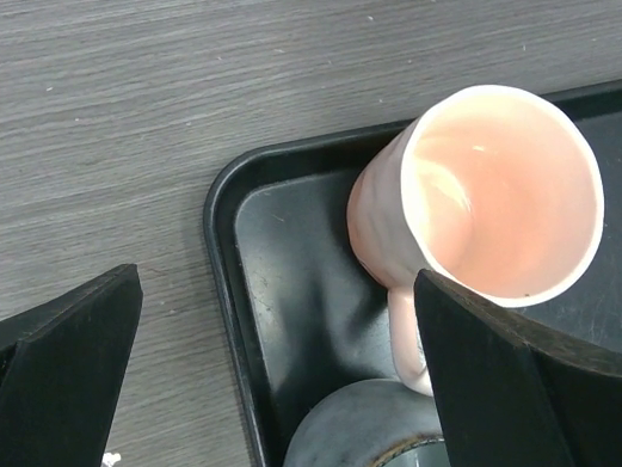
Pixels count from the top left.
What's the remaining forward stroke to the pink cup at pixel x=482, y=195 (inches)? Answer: Something like 3.5 inches.
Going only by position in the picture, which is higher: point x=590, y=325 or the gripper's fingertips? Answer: In the picture, the gripper's fingertips appear higher than point x=590, y=325.
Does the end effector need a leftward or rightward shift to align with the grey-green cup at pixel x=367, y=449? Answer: I'd say right.
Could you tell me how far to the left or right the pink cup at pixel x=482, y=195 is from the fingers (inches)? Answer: Something like 4.3 inches right.
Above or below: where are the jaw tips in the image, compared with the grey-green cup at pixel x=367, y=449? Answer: The jaw tips appear above the grey-green cup at pixel x=367, y=449 in the image.
